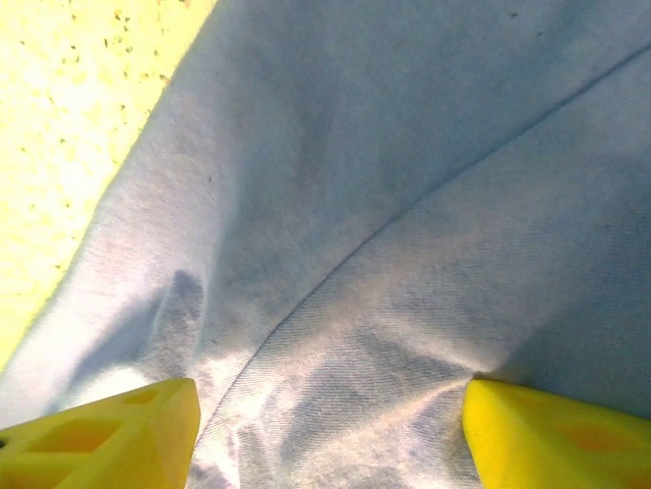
Query: delta depth the point at <48, 26> vs the point at <449, 73> (mm)? Format: JSON
Result: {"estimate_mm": 48}
Query: From the camera, how far is the point at <333, 321> (mm)? Format: JSON
Result: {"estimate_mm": 102}
Query: Range to the point at <507, 247> (mm)? Format: JSON
Result: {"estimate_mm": 82}
Query: please estimate depth for the point at <497, 323>
Measure in mm. Format: JSON
Result: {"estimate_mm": 85}
Query: How far is the point at <623, 36> from me, looking through this camera (mm)? Format: JSON
Result: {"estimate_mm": 66}
